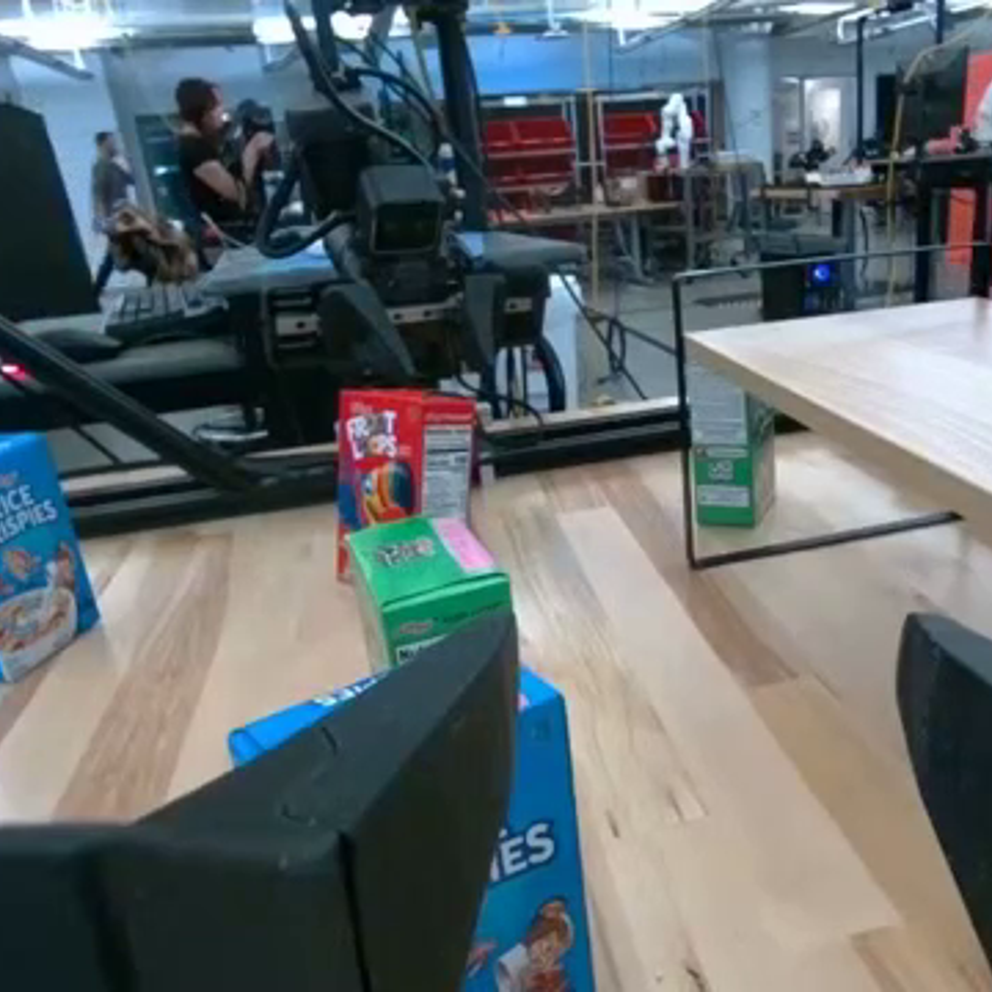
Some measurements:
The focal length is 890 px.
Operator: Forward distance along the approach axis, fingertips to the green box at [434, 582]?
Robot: ~0.171 m.
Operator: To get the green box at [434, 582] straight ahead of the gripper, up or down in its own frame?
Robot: Down.
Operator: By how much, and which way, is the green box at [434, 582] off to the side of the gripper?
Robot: 0.076 m left.
